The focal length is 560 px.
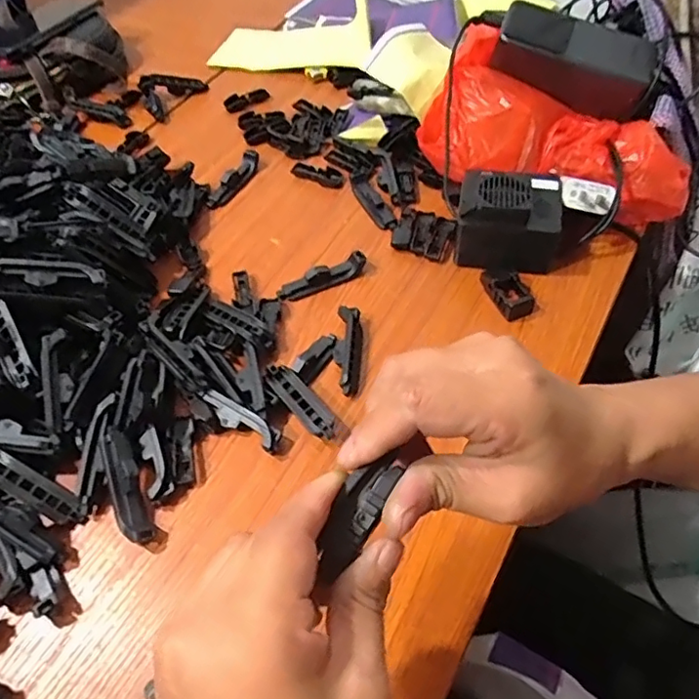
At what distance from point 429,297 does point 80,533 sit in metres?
0.30

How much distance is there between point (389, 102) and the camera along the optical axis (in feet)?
1.84

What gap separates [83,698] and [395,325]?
0.30 m

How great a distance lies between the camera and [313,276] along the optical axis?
0.45 metres

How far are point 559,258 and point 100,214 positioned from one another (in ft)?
1.21

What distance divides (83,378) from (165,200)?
0.20m

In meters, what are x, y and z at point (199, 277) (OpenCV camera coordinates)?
(-0.125, -0.060, 0.465)

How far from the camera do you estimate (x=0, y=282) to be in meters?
0.38

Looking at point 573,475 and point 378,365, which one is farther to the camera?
point 378,365

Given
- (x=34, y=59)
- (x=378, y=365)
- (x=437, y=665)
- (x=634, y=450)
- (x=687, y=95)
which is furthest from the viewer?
(x=34, y=59)

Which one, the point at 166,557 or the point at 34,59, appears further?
the point at 34,59

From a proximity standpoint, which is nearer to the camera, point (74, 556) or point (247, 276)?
point (74, 556)

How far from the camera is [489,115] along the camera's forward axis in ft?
1.54

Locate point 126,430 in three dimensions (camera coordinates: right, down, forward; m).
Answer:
(-0.146, 0.053, 0.367)

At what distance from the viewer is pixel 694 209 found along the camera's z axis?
566 millimetres

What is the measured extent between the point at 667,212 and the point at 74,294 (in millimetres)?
472

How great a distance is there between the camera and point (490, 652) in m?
0.43

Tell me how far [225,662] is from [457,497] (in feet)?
0.31

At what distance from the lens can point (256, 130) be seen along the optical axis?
1.902 feet

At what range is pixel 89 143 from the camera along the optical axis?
0.56 metres

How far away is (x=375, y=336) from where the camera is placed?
1.396ft

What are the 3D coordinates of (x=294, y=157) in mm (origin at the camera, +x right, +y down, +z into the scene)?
(-56, -196, 570)

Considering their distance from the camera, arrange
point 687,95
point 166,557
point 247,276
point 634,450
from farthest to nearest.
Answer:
1. point 687,95
2. point 247,276
3. point 166,557
4. point 634,450
